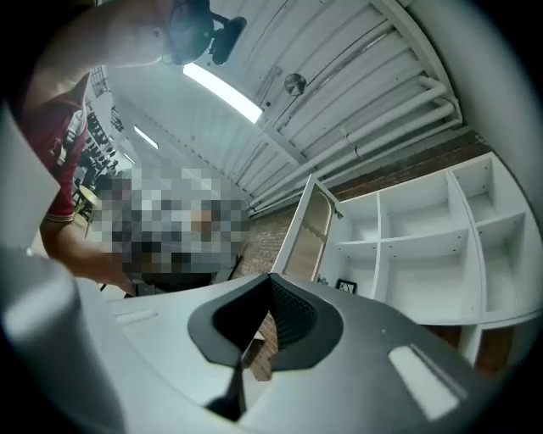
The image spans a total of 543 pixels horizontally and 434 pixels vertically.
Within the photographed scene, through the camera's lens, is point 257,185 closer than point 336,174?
No

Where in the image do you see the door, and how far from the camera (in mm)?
(309,229), 645 mm

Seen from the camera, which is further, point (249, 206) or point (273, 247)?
point (249, 206)

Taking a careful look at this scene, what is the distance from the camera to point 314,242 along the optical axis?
0.643 m

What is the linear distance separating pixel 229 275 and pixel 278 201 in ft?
5.702

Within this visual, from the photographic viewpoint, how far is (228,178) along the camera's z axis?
3.095 meters

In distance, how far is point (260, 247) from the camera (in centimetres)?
213.5

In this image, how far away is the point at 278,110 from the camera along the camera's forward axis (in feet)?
4.333

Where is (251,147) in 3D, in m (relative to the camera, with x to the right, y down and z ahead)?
(-0.346, -1.101, 2.006)

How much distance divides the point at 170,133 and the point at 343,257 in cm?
410.4

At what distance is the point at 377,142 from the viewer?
2.739 feet

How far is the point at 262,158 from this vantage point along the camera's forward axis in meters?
2.147

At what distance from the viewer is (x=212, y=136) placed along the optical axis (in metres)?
2.105

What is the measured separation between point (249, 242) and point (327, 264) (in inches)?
90.15

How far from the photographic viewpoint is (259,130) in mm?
1442

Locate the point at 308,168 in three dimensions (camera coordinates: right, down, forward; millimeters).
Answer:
(427, -521, 1434)

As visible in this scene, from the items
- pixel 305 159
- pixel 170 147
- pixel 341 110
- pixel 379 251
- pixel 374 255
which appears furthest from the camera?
pixel 170 147

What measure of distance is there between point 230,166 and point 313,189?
2429 mm
